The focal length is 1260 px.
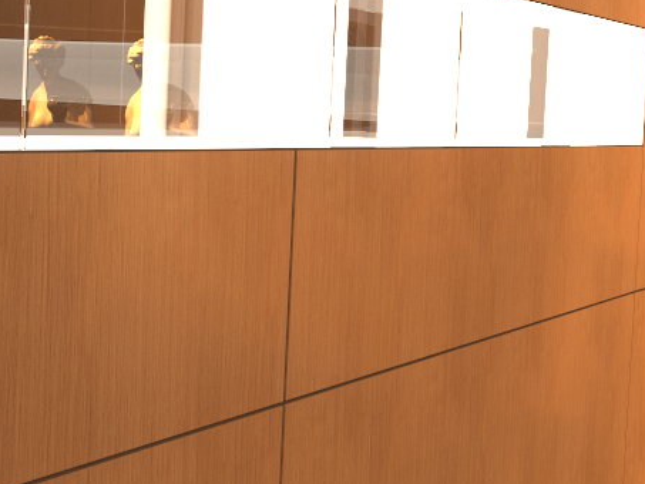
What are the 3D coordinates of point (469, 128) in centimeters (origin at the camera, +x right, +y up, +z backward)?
(37, 29, -318)

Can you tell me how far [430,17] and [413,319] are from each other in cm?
72

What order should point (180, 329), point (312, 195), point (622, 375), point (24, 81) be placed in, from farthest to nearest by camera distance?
point (622, 375) → point (312, 195) → point (180, 329) → point (24, 81)

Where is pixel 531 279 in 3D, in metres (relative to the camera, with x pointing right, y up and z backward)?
(0.60, -0.11, -3.60)

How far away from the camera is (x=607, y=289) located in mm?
4137

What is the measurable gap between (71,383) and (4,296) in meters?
0.21

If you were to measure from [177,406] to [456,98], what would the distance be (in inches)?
46.8

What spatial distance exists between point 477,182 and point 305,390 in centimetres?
87

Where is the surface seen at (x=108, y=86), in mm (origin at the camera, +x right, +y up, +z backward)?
(-345, 254, -2075)

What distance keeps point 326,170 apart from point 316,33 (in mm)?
285

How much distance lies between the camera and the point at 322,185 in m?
2.63

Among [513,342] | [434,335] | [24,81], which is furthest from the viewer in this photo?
[513,342]

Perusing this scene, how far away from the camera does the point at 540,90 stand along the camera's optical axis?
139 inches

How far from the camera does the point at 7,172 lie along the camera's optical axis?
191 centimetres

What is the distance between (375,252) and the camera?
2.84 meters

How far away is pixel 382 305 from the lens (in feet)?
9.47

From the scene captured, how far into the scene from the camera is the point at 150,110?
2164mm

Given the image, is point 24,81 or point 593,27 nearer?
point 24,81

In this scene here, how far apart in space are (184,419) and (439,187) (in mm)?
1018

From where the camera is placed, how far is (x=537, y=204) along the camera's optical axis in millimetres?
3581

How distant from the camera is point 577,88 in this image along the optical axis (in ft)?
12.4

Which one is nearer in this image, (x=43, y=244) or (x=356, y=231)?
(x=43, y=244)

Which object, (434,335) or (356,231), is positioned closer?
(356,231)
